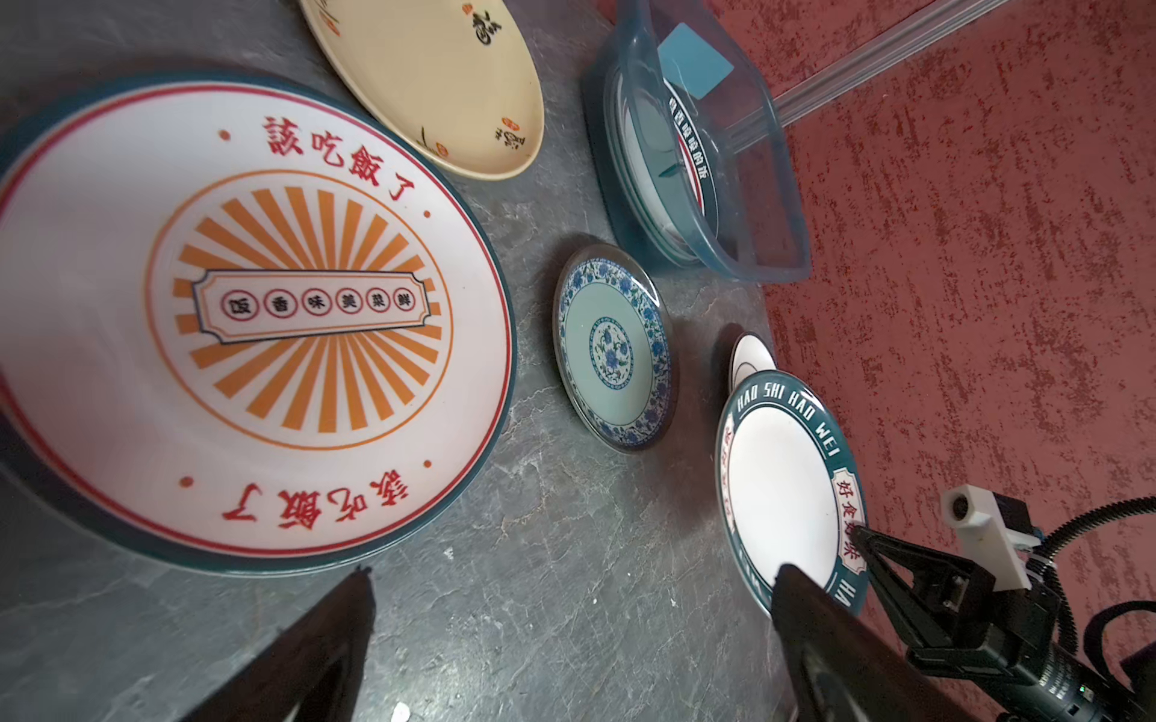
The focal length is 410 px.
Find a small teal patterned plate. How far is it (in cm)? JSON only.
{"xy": [612, 324], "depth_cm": 32.7}
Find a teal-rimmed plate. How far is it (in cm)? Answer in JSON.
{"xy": [784, 462], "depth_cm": 33.8}
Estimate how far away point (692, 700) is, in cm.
31.6
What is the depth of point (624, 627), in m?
0.28
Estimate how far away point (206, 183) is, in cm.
15.3
